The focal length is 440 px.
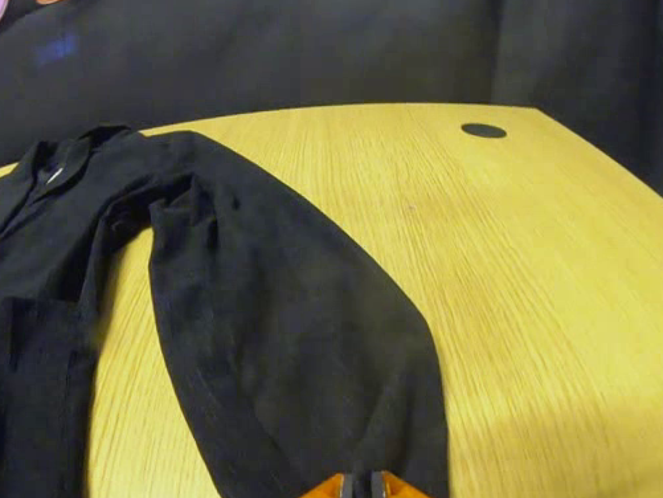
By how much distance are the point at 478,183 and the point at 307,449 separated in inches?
10.79

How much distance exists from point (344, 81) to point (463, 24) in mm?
206

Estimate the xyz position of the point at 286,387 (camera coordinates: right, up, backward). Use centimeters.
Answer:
(-1.9, -6.3, -17.0)

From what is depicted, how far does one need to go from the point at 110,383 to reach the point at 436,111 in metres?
0.522

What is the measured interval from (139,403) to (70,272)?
0.443 ft

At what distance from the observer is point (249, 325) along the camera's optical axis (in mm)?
201

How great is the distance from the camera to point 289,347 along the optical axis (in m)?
0.189

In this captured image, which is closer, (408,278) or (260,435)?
(260,435)

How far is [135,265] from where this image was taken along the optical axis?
0.265 m

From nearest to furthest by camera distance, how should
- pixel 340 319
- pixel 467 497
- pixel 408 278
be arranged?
pixel 467 497 < pixel 340 319 < pixel 408 278

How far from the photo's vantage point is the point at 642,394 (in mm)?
151

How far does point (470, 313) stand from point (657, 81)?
0.724m

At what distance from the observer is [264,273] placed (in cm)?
23.3

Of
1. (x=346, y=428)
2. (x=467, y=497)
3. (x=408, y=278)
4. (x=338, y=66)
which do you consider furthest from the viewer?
(x=338, y=66)

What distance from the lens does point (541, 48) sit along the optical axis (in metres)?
0.557

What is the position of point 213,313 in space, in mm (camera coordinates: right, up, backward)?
(-59, -34, -210)

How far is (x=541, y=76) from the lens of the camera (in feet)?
1.921

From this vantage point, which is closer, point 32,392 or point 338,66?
point 32,392

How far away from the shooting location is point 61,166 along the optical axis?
0.463 meters

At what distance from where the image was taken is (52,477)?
0.132 meters

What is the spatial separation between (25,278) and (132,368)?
143 mm

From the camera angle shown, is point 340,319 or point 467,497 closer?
point 467,497

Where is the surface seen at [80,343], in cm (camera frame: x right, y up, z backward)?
(-13.5, -4.9, -20.1)
